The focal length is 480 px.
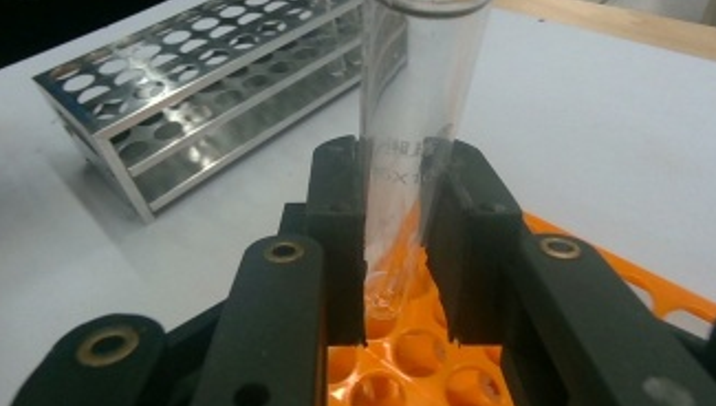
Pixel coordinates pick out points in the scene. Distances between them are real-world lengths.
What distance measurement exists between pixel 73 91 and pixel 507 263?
29.5cm

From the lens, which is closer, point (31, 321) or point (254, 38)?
point (31, 321)

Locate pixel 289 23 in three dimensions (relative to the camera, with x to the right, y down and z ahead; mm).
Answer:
(-46, -122, 320)

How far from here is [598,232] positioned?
25.9cm

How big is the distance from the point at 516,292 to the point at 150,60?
0.295 m

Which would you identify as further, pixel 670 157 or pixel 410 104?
pixel 670 157

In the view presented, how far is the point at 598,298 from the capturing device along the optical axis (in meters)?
0.063

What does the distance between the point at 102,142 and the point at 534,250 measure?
25.0 cm

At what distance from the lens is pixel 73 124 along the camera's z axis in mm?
278

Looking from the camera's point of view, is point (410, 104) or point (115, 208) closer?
point (410, 104)

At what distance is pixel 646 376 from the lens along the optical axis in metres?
0.051

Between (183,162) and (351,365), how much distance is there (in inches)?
7.50

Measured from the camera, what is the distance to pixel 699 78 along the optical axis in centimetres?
34.7

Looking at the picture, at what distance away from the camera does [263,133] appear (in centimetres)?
33.6

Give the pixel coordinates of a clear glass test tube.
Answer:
(421,84)

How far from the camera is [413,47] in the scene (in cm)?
6.5

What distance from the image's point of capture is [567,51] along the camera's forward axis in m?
0.392

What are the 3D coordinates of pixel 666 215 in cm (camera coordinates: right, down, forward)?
(17.0, 0.7, 26.2)
